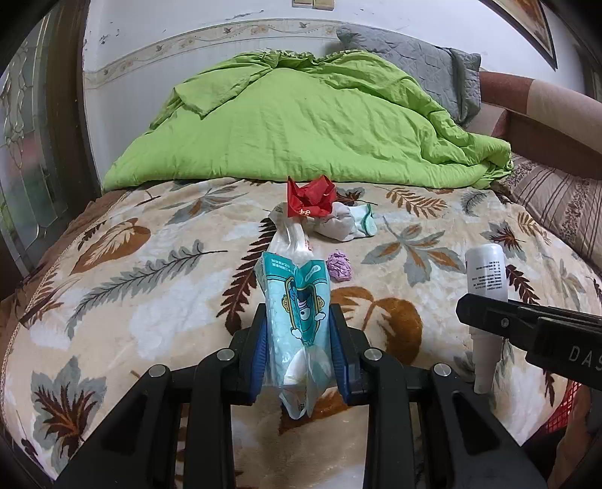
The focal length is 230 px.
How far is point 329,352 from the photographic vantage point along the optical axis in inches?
3.81

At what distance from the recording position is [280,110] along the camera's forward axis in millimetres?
517

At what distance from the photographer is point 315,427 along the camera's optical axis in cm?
12.3

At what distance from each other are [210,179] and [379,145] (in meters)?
0.45

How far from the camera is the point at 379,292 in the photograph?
238 millimetres

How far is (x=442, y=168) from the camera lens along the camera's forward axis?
1.748 feet

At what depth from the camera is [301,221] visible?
288mm

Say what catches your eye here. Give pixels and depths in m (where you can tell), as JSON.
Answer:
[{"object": "leaf-patterned blanket", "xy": [151, 263], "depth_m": 0.268}, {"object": "striped pillow", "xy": [557, 203]}, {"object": "bottle", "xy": [485, 271], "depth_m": 0.109}, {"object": "rumpled green duvet", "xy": [301, 124], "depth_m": 0.530}, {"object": "teal plastic wrapper", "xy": [295, 301], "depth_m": 0.115}, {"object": "white sock", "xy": [344, 224], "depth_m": 0.292}]

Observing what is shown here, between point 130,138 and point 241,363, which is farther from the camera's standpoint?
point 130,138

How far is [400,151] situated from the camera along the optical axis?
0.57 metres

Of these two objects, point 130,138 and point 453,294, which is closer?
point 453,294

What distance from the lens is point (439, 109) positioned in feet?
1.85

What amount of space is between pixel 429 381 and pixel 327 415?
0.10 metres

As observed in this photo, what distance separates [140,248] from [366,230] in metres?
0.34

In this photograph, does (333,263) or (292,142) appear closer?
(333,263)

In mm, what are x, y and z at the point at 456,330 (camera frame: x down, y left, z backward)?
(80, -155, -182)

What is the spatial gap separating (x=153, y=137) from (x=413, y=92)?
81.8 cm

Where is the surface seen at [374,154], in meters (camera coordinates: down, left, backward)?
(-0.250, -0.193, -0.545)
